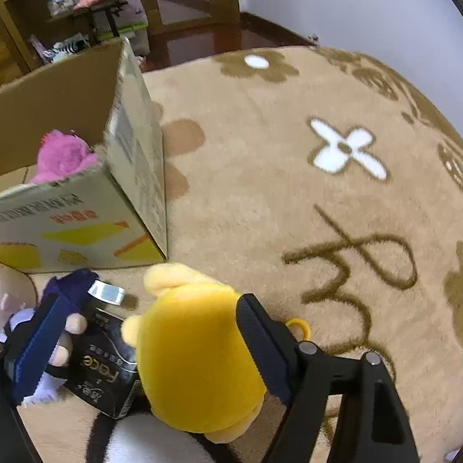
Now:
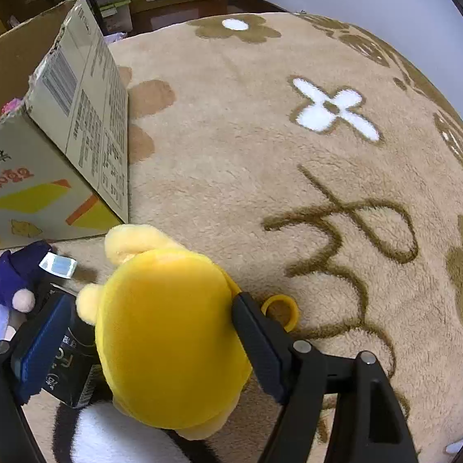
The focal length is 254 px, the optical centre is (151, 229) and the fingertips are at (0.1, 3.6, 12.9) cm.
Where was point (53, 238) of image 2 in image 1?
[96, 266]
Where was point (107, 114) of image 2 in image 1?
[151, 157]
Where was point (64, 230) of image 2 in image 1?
[109, 261]
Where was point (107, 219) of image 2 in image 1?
[153, 253]
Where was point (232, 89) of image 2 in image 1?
[256, 131]
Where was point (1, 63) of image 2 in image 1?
[42, 94]
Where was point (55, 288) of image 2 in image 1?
[100, 311]
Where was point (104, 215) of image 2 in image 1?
[150, 250]
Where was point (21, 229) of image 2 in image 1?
[68, 257]
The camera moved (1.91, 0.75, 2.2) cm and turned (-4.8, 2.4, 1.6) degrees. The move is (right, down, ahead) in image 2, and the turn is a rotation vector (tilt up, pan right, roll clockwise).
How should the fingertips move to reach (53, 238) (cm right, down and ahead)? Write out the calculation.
Same point in image 1: (96, 266)
Lens distortion: too large to triangulate
Depth: about 16.8 cm
Right of the camera: about -6.9 cm
Down from the camera: about 0.7 cm
From the fingertips = (right, down, depth) - fingertips = (-6.9, 0.7, 16.8) - (0.1, 3.6, 12.9) = (-7.0, -2.9, 3.9) cm
Between the fingers? no
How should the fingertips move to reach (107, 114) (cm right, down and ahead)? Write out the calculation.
Same point in image 1: (151, 157)
Lens distortion: too large to triangulate
Depth: about 14.7 cm
Right of the camera: about -2.8 cm
Down from the camera: about -7.2 cm
From the fingertips = (right, down, depth) - fingertips = (-2.8, -7.2, 14.7) - (0.1, 3.6, 12.9) = (-2.9, -10.8, 1.8) cm
Between the fingers? no
